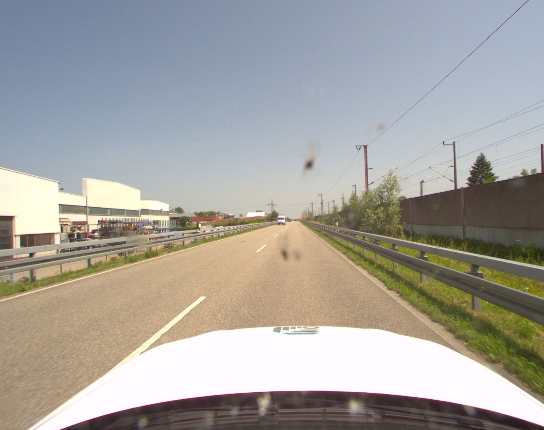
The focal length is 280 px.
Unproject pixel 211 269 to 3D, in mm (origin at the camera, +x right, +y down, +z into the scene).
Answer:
(-1789, 1640, 8747)

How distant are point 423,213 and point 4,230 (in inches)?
1746

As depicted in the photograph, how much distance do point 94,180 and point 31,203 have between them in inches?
1072

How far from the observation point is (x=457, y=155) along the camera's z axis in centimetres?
3698

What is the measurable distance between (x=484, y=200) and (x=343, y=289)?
12.7 m

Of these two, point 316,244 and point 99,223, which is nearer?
point 316,244

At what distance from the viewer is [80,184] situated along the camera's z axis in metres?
53.9

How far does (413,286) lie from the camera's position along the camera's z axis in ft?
18.9

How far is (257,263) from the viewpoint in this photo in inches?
388

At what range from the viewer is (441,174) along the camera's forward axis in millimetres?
37336

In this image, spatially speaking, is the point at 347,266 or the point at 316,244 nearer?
the point at 347,266

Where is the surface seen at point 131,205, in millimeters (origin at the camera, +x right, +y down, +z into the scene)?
(-32936, -2181, 69932)

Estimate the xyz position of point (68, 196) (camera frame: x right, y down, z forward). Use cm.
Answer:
(-3340, -300, 4961)

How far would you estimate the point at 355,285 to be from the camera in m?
6.25

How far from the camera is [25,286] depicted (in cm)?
683

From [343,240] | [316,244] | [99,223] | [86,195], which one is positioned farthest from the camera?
[99,223]

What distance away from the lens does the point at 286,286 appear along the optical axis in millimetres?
6336

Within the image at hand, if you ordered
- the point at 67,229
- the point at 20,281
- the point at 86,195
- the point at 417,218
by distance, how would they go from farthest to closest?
the point at 86,195 → the point at 67,229 → the point at 417,218 → the point at 20,281

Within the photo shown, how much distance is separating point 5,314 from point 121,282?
2.39m

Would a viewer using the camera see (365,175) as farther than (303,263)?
Yes

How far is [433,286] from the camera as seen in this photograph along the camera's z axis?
19.8 ft

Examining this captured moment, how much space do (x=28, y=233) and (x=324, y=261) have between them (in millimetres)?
33750

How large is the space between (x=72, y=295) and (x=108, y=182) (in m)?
62.8
